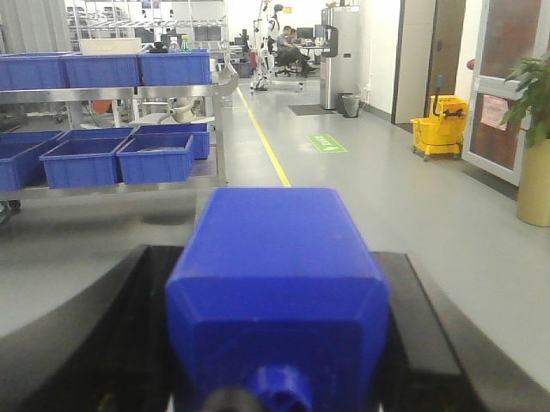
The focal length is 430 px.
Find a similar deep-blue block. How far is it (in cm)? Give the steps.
Position in the image: (280, 283)
Endpoints: (167, 299), (388, 299)
Apparent size = 388 - 167 = 221 px
Actual size: about 4.2 cm
Distance = focal length * actual size / apparent size = 430 * 4.2 / 221 = 8.2 cm
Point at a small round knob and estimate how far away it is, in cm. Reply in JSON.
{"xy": [282, 388], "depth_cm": 7.4}
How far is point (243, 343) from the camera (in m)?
0.08
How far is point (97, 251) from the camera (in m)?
2.21
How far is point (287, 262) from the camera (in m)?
0.09
